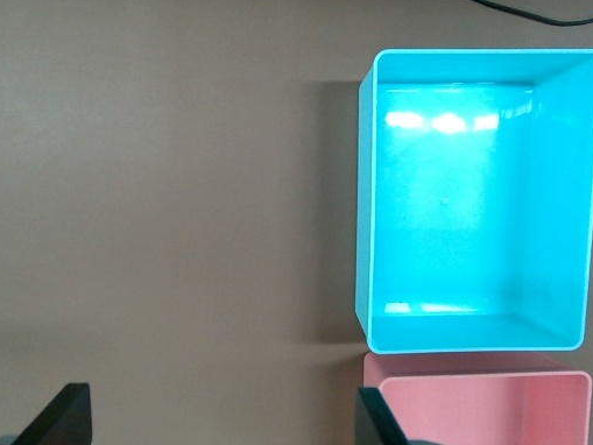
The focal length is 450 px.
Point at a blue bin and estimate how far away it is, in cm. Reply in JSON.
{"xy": [478, 148], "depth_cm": 56.4}
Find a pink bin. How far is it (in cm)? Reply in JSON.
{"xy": [506, 410], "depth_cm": 60.3}
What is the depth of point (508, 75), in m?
0.523
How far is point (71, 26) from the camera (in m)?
0.536
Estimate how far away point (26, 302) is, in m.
0.575
